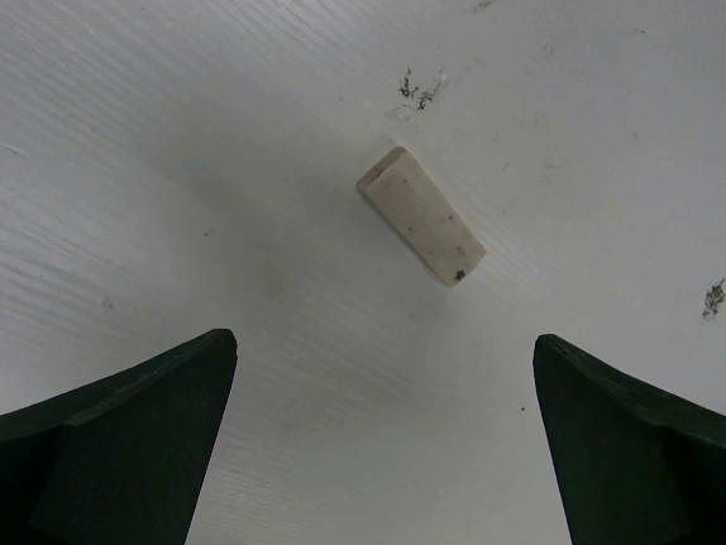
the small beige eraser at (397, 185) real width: 2.0 cm
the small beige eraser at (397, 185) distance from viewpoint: 16.8 cm
